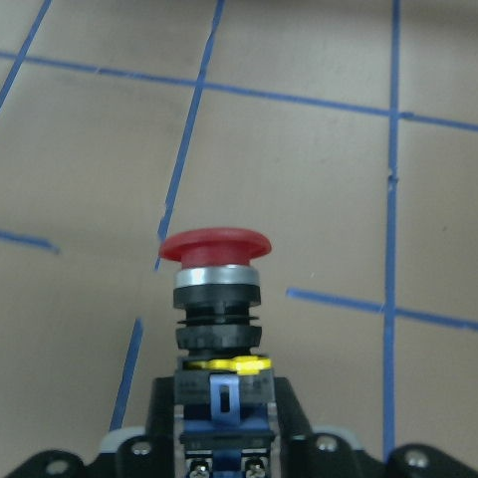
the red cap_width: 0.01 m
the red cap major axis length: 0.04 m
estimated depth of the red cap: 0.15 m
